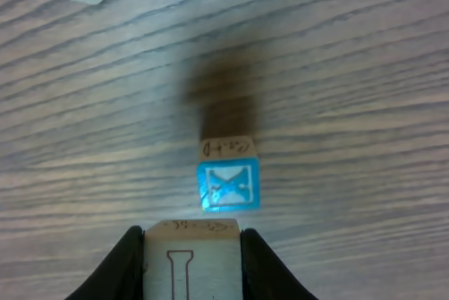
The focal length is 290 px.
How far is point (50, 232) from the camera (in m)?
0.199
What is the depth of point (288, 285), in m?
0.060
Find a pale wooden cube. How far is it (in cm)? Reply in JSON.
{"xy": [193, 272], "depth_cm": 8.4}
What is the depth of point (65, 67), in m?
0.159
